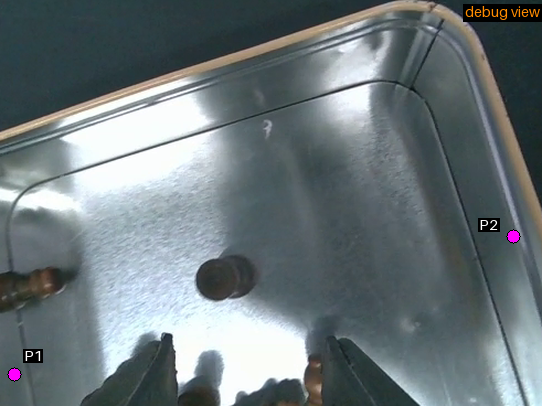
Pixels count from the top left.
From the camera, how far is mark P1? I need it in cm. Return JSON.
{"answer_cm": 16.3}
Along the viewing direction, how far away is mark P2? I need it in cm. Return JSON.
{"answer_cm": 11.8}
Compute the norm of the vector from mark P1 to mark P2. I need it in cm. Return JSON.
{"answer_cm": 18.3}
